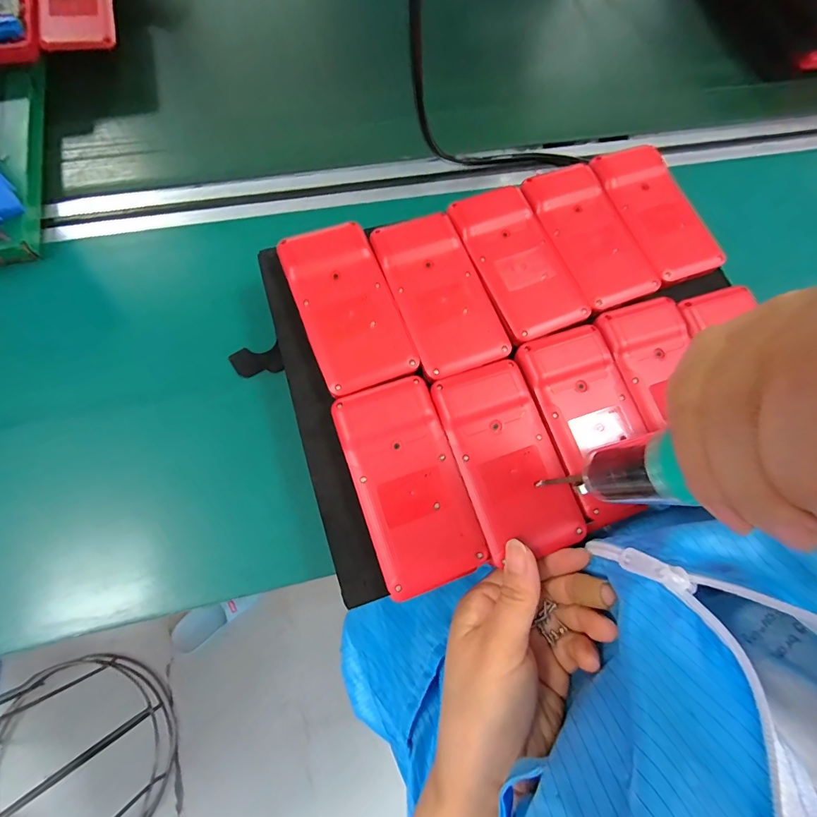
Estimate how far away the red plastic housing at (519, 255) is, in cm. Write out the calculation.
Opposite edges: (484, 192), (556, 331)
Physical size ~ 11.1 cm
Apparent size = sqrt((556 - 484)**2 + (331 - 192)**2) = 157 px
Focal length ~ 400 px
Distance = focal length * physical size / apparent size = 400 * 11.1 / 157 = 28.3 cm
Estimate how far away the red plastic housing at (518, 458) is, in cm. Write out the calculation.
Opposite edges: (474, 369), (544, 555)
Physical size ~ 12.3 cm
Apparent size = sqrt((544 - 474)**2 + (555 - 369)**2) = 199 px
Distance = focal length * physical size / apparent size = 400 * 12.3 / 199 = 24.7 cm
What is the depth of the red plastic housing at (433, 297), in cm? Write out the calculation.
Opposite edges: (410, 220), (471, 369)
Physical size ~ 11.0 cm
Apparent size = sqrt((471 - 410)**2 + (369 - 220)**2) = 161 px
Distance = focal length * physical size / apparent size = 400 * 11.0 / 161 = 27.3 cm
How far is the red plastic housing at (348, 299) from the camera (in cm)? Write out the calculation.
Opposite edges: (318, 230), (376, 385)
Physical size ~ 11.0 cm
Apparent size = sqrt((376 - 318)**2 + (385 - 230)**2) = 165 px
Distance = focal length * physical size / apparent size = 400 * 11.0 / 165 = 26.7 cm
